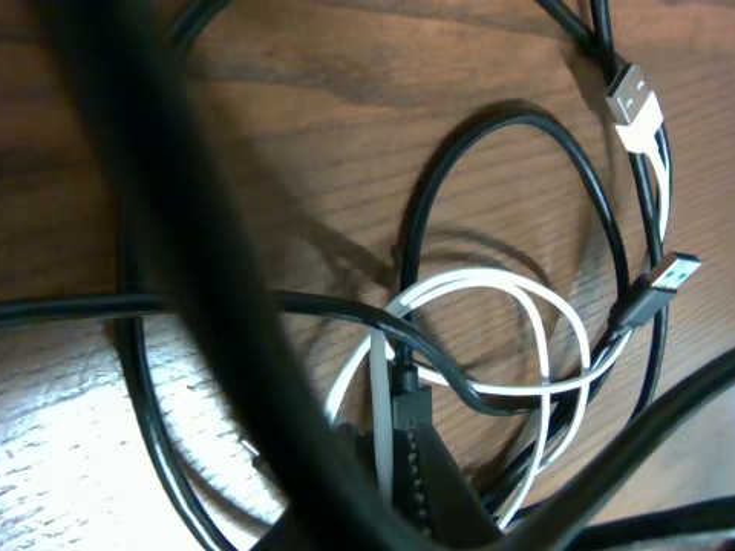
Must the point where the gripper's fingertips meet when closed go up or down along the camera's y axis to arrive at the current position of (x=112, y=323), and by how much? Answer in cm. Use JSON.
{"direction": "up", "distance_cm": 2.4}

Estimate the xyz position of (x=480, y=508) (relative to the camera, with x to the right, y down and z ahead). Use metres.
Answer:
(0.014, 0.030, 0.063)

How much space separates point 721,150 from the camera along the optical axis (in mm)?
213

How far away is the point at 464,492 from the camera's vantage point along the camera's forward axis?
66 mm

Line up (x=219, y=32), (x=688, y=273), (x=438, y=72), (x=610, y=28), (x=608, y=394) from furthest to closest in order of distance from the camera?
1. (x=608, y=394)
2. (x=688, y=273)
3. (x=610, y=28)
4. (x=438, y=72)
5. (x=219, y=32)

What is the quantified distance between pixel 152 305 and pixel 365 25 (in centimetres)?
7.6

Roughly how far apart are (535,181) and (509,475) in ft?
0.355

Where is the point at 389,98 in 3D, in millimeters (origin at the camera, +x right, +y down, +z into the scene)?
(5, -43, 120)

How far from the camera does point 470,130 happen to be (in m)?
0.134

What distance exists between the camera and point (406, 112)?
0.124 m

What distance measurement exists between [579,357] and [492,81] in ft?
0.378

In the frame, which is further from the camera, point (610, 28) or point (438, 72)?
point (610, 28)

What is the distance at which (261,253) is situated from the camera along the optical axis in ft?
0.374

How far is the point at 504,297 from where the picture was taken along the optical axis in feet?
0.533

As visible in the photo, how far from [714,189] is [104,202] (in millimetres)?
243

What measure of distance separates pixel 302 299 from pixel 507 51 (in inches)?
3.47

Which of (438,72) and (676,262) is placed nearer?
(438,72)

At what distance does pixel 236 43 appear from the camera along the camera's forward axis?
99mm

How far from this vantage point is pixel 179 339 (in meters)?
0.109

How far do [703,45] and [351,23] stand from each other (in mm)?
155

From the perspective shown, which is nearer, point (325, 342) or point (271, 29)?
point (271, 29)

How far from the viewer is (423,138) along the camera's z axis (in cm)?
12.8

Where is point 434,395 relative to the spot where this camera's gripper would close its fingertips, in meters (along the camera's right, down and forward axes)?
(0.018, 0.004, 0.061)

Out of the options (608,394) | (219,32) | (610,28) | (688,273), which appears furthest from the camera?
(608,394)

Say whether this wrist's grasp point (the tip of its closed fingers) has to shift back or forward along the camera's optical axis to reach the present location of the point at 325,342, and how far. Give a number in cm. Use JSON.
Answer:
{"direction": "forward", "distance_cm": 3.4}

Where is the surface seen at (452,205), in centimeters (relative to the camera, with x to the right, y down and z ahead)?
(2.4, -2.0, 14.0)

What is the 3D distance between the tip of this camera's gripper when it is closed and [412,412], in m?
0.022
